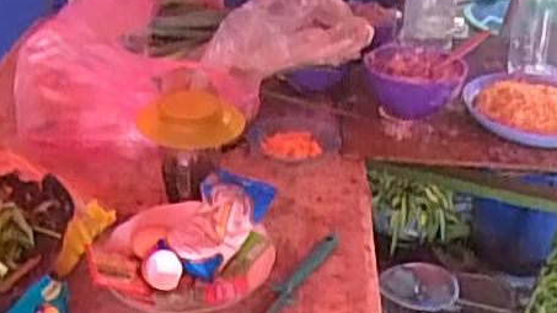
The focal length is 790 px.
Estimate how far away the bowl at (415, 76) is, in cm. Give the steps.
Opposite edges: (365, 71), (467, 71)
Real size ≈ 15.8 cm
Size in pixels = 467 − 365 = 102 px
Distance = focal length × real size / size in pixels = 790 × 15.8 / 102 = 122.4 cm
